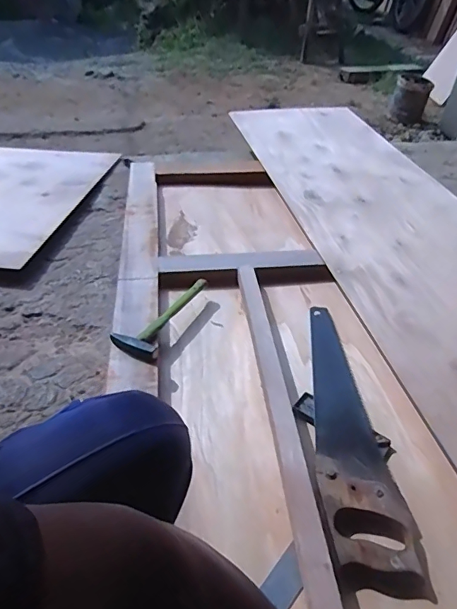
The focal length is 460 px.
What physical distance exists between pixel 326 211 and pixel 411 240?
0.762 feet

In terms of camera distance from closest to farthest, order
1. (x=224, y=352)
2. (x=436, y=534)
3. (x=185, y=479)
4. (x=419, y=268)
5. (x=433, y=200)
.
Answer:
(x=185, y=479), (x=436, y=534), (x=224, y=352), (x=419, y=268), (x=433, y=200)

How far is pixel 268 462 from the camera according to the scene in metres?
0.656

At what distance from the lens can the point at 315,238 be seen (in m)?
1.075

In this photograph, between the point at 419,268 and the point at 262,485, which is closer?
the point at 262,485

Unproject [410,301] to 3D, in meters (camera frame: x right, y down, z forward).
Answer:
(0.369, -0.006, 0.915)

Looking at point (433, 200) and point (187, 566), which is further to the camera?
point (433, 200)

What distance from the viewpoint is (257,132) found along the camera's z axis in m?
1.632

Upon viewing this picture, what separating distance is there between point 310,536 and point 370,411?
267mm

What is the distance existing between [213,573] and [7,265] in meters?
0.993

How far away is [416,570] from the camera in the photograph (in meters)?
0.522

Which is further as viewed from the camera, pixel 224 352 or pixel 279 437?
pixel 224 352

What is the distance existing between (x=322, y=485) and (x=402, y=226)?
74.5 cm

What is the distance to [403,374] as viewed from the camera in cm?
74.5

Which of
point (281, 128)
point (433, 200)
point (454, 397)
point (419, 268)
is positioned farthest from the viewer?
point (281, 128)

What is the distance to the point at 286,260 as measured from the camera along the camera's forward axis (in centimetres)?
103.0

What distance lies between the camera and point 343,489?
598 millimetres

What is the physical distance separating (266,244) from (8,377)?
631mm

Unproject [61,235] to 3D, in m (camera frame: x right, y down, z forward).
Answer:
(-0.437, -0.178, 1.273)

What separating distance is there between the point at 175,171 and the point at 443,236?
77.2cm

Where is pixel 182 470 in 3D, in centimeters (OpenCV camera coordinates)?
(-3.9, 14.3, 38.9)

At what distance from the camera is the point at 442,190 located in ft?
4.210

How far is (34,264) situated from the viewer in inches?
45.61
